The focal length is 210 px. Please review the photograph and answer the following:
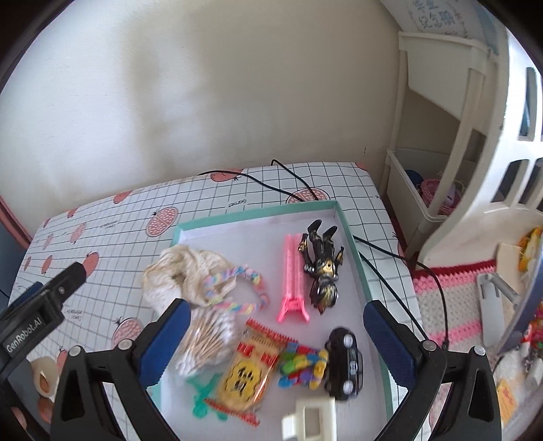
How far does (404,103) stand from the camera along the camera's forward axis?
288 mm

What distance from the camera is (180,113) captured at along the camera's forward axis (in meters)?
0.352

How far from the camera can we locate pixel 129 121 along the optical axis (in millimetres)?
345

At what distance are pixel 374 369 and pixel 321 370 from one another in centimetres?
6.6

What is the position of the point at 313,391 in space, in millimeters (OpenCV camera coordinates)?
(37, 149, 162)

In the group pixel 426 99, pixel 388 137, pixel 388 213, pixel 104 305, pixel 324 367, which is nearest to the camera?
pixel 324 367

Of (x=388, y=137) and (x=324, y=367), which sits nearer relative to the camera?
(x=324, y=367)

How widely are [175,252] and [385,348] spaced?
233mm

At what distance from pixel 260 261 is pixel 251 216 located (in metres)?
0.064

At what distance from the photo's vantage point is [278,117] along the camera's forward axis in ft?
1.227

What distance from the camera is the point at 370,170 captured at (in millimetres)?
452

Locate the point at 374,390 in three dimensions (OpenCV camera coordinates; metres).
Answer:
(0.098, 0.151, 0.150)

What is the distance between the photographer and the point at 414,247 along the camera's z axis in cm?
32.8

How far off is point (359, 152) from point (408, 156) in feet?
0.392

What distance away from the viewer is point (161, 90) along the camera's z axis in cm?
30.1

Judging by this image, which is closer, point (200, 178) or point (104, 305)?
point (104, 305)

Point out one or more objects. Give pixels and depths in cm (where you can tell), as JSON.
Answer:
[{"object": "tape roll", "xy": [43, 377]}, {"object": "teal tray", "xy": [350, 233], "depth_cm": 23.4}]

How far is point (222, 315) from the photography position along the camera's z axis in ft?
0.640
